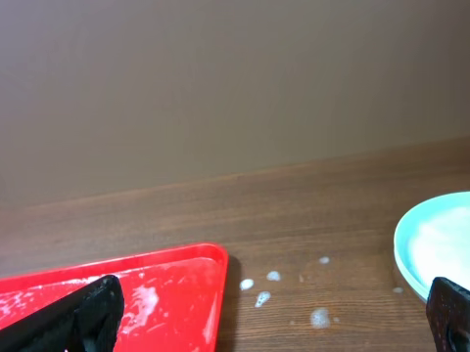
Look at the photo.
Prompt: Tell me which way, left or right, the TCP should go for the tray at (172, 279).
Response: Left.

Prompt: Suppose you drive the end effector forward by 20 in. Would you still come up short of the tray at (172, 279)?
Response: No.

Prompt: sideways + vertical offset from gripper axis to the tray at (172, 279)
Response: 5.0 in to the left, then 8.2 in down.

